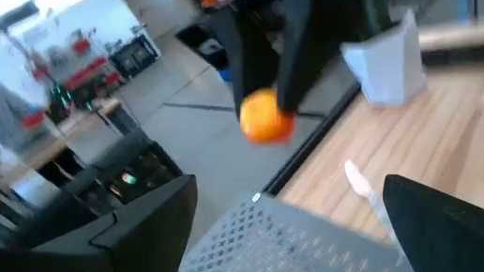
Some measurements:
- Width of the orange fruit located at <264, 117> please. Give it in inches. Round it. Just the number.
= 1
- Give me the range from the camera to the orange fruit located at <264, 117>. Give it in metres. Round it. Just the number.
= 0.16
